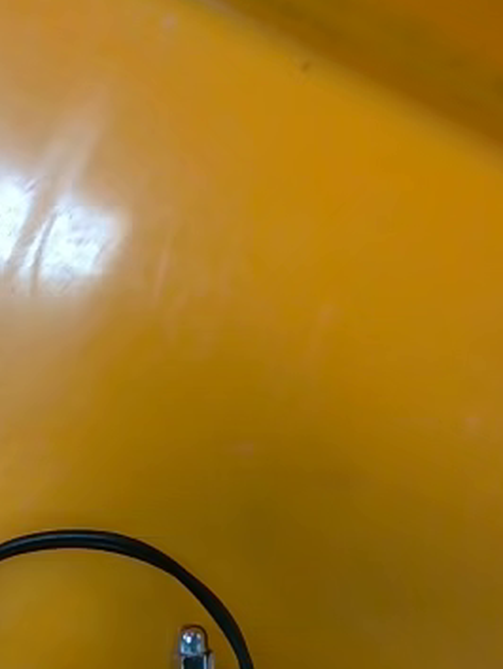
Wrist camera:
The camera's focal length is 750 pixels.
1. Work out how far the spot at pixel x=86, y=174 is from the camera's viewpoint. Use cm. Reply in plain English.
10.8 centimetres from the camera.
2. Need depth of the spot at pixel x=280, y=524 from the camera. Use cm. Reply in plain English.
10.7 centimetres or so.
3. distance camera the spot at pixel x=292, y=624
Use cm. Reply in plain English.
10.6 centimetres.
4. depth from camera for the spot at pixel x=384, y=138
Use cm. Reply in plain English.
The camera is 11.7 centimetres from the spot at pixel x=384, y=138.
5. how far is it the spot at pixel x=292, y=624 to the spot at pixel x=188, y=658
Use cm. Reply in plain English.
roughly 1.8 centimetres
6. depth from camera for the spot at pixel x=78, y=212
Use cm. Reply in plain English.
About 10.7 centimetres from the camera.
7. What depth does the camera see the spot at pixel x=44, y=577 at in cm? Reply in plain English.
Estimated at 10.0 centimetres.
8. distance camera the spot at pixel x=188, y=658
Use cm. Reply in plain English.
It's about 9.6 centimetres away.
